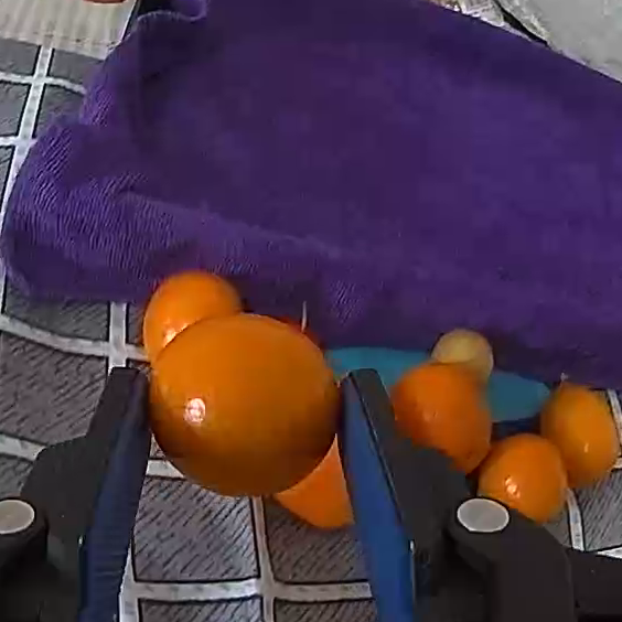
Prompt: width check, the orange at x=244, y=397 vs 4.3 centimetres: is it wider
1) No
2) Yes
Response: 1)

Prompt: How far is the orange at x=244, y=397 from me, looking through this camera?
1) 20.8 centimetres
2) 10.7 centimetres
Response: 2)

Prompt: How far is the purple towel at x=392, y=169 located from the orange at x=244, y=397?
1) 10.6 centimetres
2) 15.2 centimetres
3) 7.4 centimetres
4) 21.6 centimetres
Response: 4)

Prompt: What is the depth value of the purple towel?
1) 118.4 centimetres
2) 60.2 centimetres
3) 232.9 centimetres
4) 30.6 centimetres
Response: 4)

